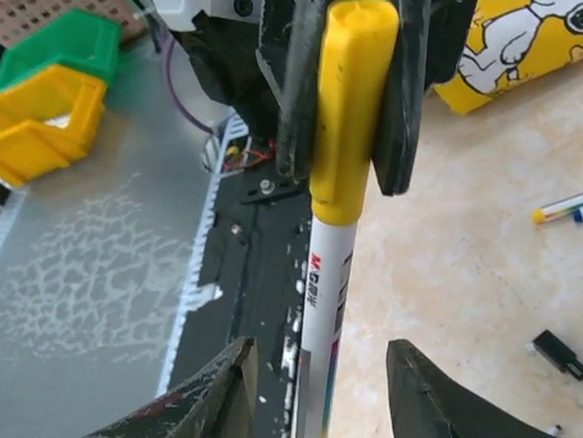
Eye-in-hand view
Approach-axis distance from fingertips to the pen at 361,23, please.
Around 0.5 centimetres.
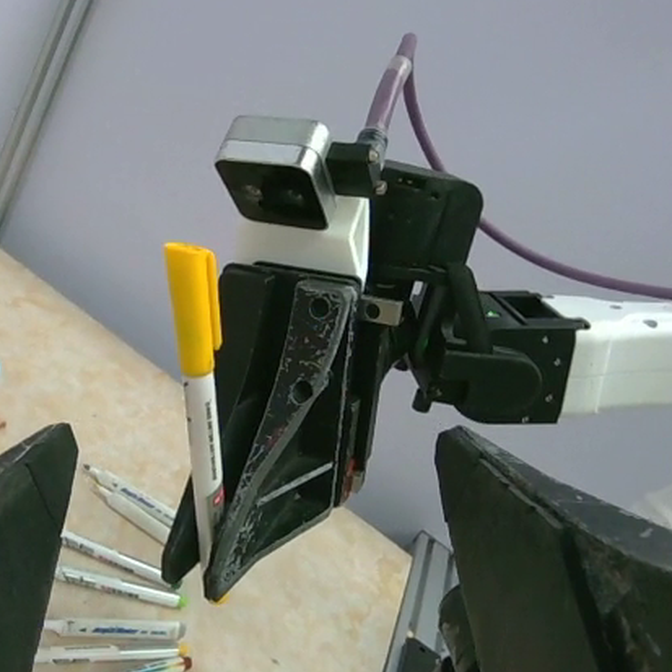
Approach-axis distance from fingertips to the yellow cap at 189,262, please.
Around 5.8 centimetres.
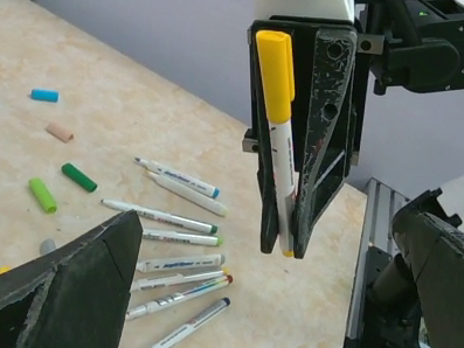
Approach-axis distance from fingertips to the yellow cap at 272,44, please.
Around 7.0 centimetres.
